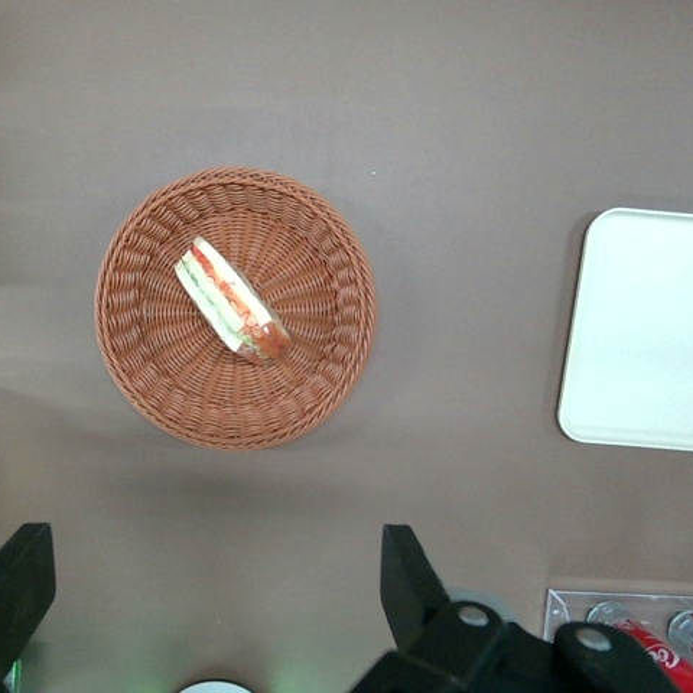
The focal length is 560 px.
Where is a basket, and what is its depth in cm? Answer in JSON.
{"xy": [146, 363], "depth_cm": 62.3}
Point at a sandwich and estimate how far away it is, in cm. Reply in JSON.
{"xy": [228, 302], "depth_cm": 52.8}
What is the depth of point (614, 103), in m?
0.603
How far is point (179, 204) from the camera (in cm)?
58.2
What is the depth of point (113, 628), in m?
0.687
